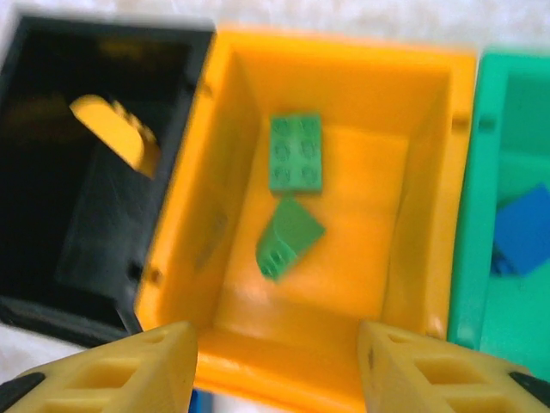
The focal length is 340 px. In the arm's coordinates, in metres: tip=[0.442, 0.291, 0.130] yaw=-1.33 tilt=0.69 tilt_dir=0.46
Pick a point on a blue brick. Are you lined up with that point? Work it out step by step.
Blue brick: pixel (523, 231)
Where the gripper would land if lowered vertically: (309, 309)
Error right in the image ≈ 0.110 m
Error up in the image ≈ 0.040 m
Image right, in the arm's axes = (cos(yaw), sin(yaw)) = (cos(-1.33), sin(-1.33)) = (0.238, -0.971)
Image up, in the arm's axes = (-sin(yaw), cos(yaw)) = (0.971, 0.238)
Move = error right * image right + error up * image up = 0.110 * (0.238, -0.971) + 0.040 * (0.971, 0.238) = (0.065, -0.097) m
Goal = tip + move = (0.442, 0.291) + (0.065, -0.097) = (0.507, 0.194) m
Distance to move = sqrt(0.065^2 + (-0.097)^2) = 0.117 m
Lined up (within 0.02 m)? 0.117 >= 0.02, so no
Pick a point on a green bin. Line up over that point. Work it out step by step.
Green bin: pixel (481, 216)
Where the gripper would land if lowered vertically: (309, 309)
Error right in the image ≈ 0.072 m
Error up in the image ≈ 0.039 m
Image right, in the arm's axes = (cos(yaw), sin(yaw)) = (cos(-1.33), sin(-1.33)) = (0.238, -0.971)
Image up, in the arm's axes = (-sin(yaw), cos(yaw)) = (0.971, 0.238)
Move = error right * image right + error up * image up = 0.072 * (0.238, -0.971) + 0.039 * (0.971, 0.238) = (0.055, -0.061) m
Goal = tip + move = (0.442, 0.291) + (0.055, -0.061) = (0.497, 0.230) m
Distance to move = sqrt(0.055^2 + (-0.061)^2) = 0.082 m
Lined up already (within 0.02 m)? 0.082 >= 0.02, so no
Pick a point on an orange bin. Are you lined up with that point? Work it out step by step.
Orange bin: pixel (335, 86)
Where the gripper would land if lowered vertically: (309, 309)
Error right in the image ≈ 0.021 m
Error up in the image ≈ 0.113 m
Image right, in the arm's axes = (cos(yaw), sin(yaw)) = (cos(-1.33), sin(-1.33)) = (0.238, -0.971)
Image up, in the arm's axes = (-sin(yaw), cos(yaw)) = (0.971, 0.238)
Move = error right * image right + error up * image up = 0.021 * (0.238, -0.971) + 0.113 * (0.971, 0.238) = (0.115, 0.007) m
Goal = tip + move = (0.442, 0.291) + (0.115, 0.007) = (0.557, 0.298) m
Distance to move = sqrt(0.115^2 + 0.007^2) = 0.115 m
Lined up (within 0.02 m)? 0.115 >= 0.02, so no
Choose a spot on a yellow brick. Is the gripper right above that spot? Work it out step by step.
Yellow brick: pixel (116, 132)
Where the gripper would land if lowered vertically: (309, 309)
Error right in the image ≈ -0.117 m
Error up in the image ≈ 0.109 m
Image right, in the arm's axes = (cos(yaw), sin(yaw)) = (cos(-1.33), sin(-1.33)) = (0.238, -0.971)
Image up, in the arm's axes = (-sin(yaw), cos(yaw)) = (0.971, 0.238)
Move = error right * image right + error up * image up = -0.117 * (0.238, -0.971) + 0.109 * (0.971, 0.238) = (0.078, 0.140) m
Goal = tip + move = (0.442, 0.291) + (0.078, 0.140) = (0.520, 0.431) m
Distance to move = sqrt(0.078^2 + 0.140^2) = 0.160 m
Lined up (within 0.02 m)? 0.160 >= 0.02, so no
